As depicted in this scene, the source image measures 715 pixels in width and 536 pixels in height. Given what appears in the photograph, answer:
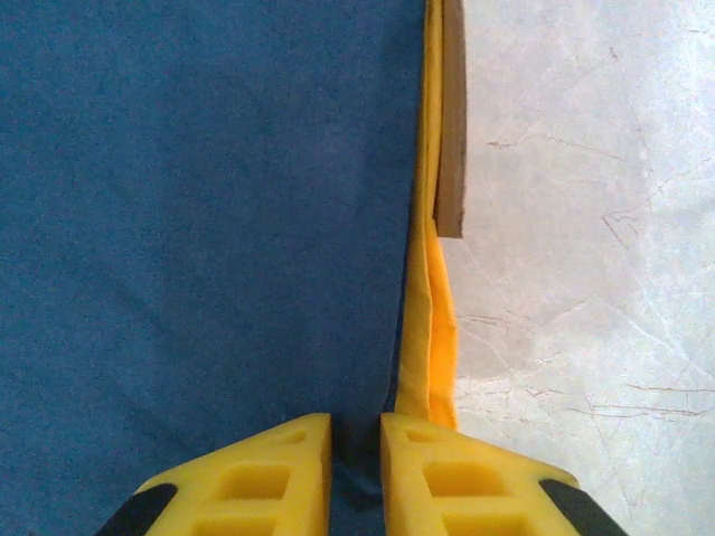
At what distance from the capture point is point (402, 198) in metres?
0.089

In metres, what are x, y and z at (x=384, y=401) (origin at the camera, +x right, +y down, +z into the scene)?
(0.005, 0.027, 0.089)

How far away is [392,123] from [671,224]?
8.2 cm

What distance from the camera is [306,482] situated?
0.064m

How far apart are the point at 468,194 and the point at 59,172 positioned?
9.2 cm

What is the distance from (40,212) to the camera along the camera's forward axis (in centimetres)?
8.4

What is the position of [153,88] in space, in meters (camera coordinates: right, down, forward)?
(-0.040, -0.035, 0.085)

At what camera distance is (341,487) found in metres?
0.095

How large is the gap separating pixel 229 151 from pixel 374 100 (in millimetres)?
32

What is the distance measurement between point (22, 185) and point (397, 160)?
0.074 metres

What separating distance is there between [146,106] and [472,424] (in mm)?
110

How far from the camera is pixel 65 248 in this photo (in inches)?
3.33

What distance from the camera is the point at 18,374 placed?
8.7cm

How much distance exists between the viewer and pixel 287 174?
91mm

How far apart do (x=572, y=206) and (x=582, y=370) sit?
44 millimetres

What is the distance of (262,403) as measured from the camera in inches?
3.48

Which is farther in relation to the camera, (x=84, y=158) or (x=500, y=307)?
(x=500, y=307)

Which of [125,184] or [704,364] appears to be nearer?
[125,184]

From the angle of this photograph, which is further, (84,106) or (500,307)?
(500,307)

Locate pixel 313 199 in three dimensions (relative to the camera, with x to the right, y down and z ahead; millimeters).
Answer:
(-9, -14, 92)

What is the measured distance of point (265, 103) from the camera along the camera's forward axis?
91mm
